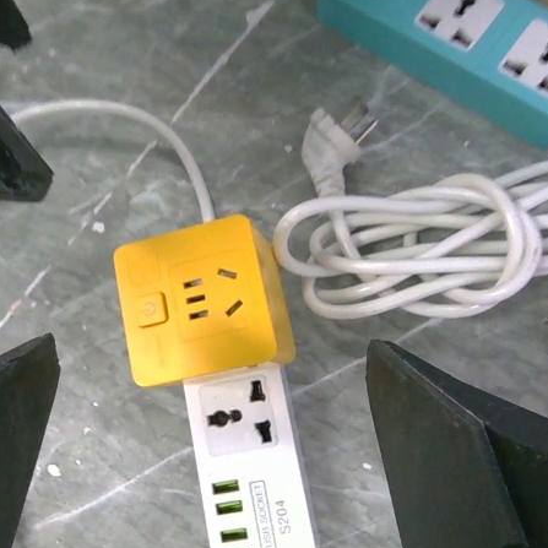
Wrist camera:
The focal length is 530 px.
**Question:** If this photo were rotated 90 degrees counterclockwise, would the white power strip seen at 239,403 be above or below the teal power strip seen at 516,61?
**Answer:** Below

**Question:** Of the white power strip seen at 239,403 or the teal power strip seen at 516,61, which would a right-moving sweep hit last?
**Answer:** The teal power strip

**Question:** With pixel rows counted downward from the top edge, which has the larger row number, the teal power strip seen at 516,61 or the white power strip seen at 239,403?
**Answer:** The white power strip

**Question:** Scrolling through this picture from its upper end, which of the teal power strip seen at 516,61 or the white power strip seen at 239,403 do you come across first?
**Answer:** The teal power strip

